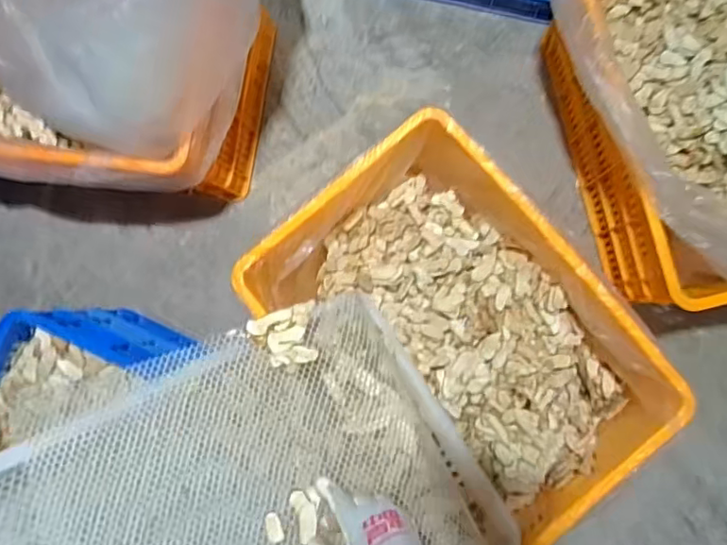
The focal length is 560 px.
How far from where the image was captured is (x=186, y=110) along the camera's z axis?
2.994 feet

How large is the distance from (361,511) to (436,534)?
0.139m

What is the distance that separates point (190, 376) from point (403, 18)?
876 millimetres

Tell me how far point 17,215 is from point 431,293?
932 mm

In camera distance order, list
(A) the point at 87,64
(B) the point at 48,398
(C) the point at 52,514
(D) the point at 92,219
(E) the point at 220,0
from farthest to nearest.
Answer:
1. (D) the point at 92,219
2. (B) the point at 48,398
3. (E) the point at 220,0
4. (A) the point at 87,64
5. (C) the point at 52,514

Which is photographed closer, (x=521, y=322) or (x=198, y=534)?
(x=198, y=534)

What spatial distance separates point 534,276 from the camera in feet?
2.899

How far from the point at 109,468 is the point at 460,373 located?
0.473 meters

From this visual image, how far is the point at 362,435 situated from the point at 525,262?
0.391m

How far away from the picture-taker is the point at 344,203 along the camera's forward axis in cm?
89.2

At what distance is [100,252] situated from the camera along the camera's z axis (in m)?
1.234

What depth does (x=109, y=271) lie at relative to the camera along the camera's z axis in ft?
4.027

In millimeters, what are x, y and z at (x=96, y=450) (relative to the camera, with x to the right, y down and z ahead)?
(-263, 174, 608)

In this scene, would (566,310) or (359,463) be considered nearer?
(359,463)

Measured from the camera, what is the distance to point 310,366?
2.196 feet

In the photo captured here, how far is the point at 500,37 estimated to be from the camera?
1122mm

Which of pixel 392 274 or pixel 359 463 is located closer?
pixel 359 463

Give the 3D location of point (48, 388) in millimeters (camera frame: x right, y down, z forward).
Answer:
(-496, 180, 968)

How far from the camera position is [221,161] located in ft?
3.421

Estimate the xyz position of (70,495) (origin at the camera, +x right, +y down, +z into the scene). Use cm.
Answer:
(-28.2, 21.4, 59.9)

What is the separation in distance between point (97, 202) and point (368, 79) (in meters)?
0.638

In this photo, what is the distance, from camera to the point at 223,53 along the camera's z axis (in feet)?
2.978

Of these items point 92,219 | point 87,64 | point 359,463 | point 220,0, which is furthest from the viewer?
point 92,219
